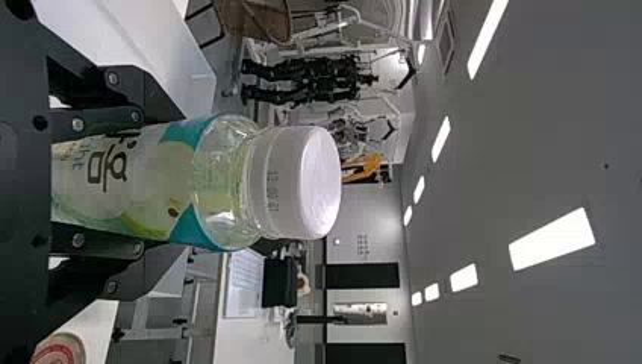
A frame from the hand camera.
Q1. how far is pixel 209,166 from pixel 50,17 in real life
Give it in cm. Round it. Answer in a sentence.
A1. Taking depth into account, pixel 50,17 and pixel 209,166 are 38 cm apart.

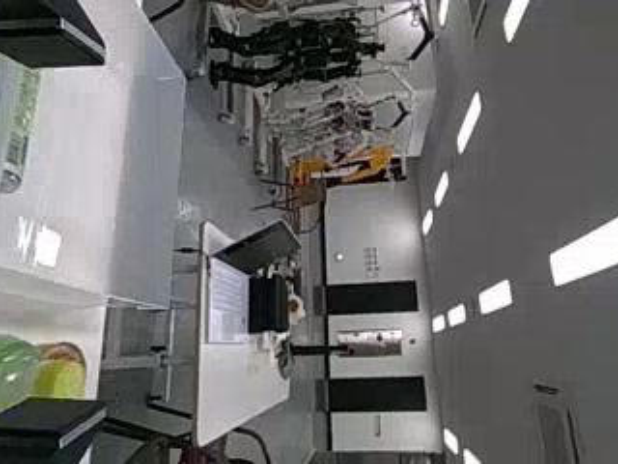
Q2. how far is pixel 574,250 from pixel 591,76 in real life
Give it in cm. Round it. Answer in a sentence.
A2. Taking depth into account, pixel 591,76 and pixel 574,250 are 119 cm apart.

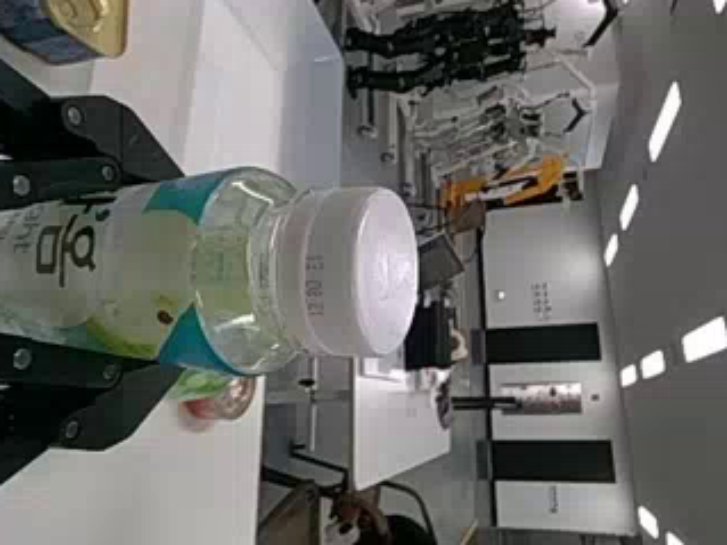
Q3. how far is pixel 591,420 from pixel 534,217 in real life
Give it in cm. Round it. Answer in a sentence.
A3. Taking depth into account, pixel 534,217 and pixel 591,420 are 299 cm apart.

